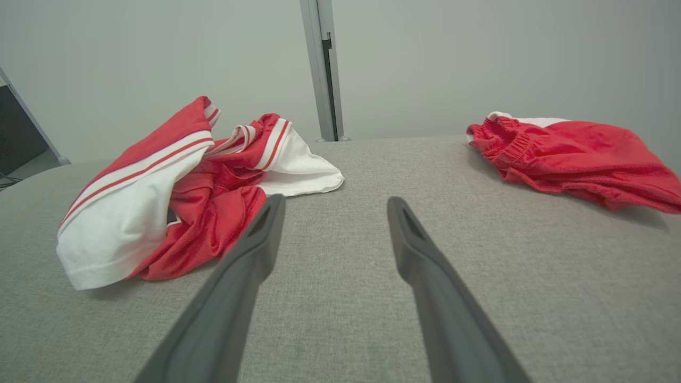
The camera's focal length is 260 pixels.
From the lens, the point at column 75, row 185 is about 39.1cm away.
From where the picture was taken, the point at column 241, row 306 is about 6.4cm away.
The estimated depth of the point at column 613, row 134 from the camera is 26.8cm.
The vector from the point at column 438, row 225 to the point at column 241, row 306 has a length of 19.9cm.
